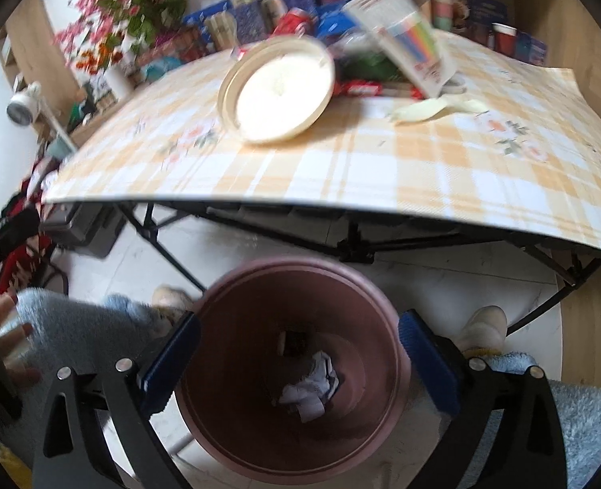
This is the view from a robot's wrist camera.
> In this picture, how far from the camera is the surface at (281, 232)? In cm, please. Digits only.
30.8
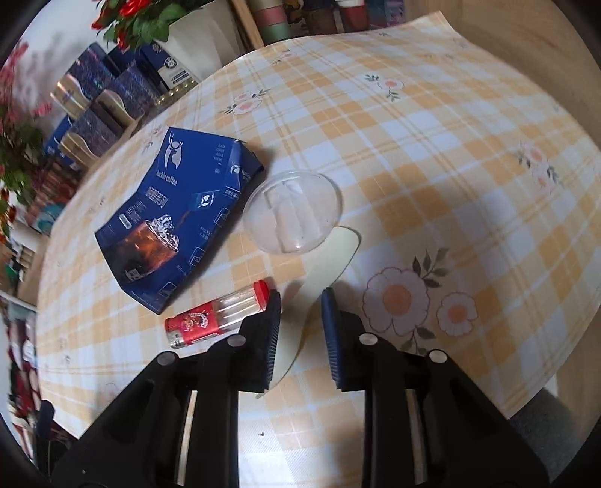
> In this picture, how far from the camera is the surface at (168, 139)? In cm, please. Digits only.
19.3
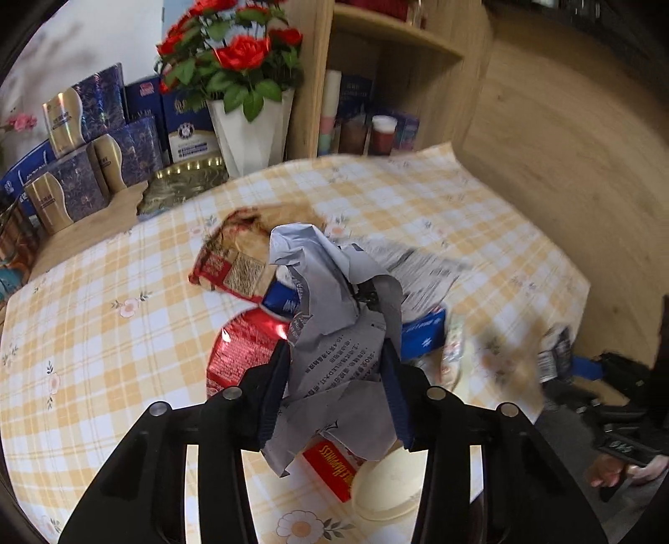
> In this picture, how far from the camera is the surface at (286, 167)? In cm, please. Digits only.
47.9
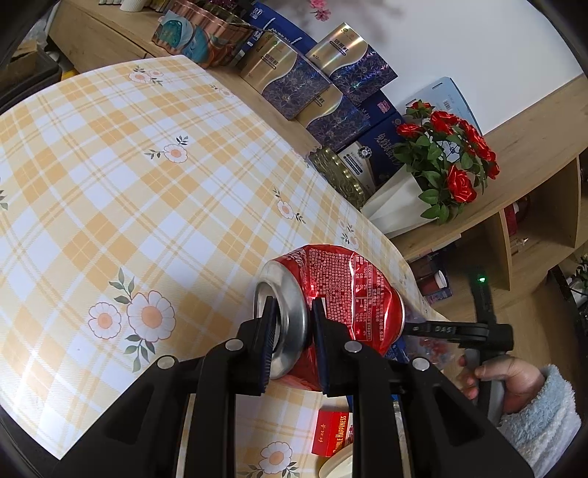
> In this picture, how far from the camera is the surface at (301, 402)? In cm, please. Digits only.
19.5
